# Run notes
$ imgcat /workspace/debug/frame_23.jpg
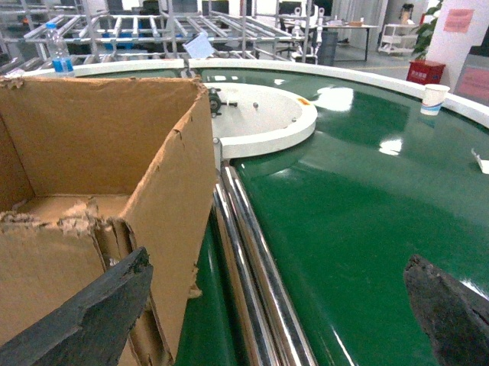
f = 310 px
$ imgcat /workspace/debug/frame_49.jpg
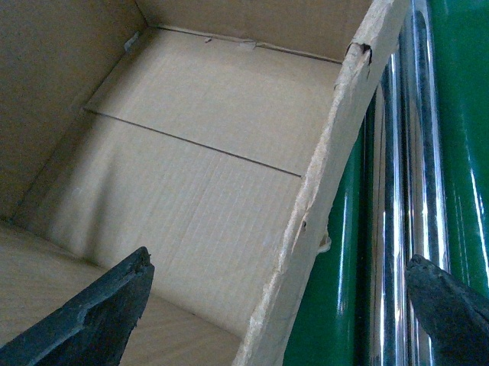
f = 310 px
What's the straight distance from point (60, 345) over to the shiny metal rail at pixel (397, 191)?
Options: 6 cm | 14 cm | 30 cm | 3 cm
30 cm
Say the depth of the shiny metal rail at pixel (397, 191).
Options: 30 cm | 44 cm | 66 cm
30 cm
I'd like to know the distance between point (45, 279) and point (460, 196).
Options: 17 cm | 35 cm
35 cm
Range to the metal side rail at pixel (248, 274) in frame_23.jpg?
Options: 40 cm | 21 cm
40 cm
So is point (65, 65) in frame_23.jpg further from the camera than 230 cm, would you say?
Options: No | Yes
No
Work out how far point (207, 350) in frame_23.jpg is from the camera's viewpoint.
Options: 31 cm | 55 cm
31 cm
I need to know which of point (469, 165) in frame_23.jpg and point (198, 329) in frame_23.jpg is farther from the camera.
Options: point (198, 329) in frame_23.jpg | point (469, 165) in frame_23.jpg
point (469, 165) in frame_23.jpg
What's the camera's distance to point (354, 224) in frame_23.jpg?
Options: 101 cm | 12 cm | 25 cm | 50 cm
50 cm
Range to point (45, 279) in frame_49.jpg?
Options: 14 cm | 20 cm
20 cm
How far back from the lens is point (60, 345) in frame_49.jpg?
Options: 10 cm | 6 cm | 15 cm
6 cm
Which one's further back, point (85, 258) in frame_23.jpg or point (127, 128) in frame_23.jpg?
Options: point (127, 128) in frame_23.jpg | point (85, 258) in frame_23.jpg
point (127, 128) in frame_23.jpg
